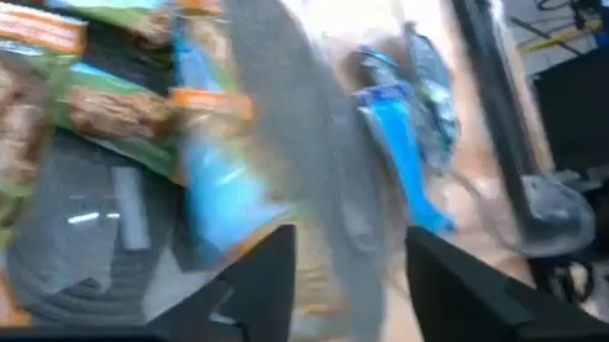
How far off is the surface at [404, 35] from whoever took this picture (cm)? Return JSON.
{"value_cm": 40.7}
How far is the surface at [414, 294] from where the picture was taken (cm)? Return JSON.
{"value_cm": 9.6}
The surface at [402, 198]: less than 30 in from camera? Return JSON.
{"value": true}
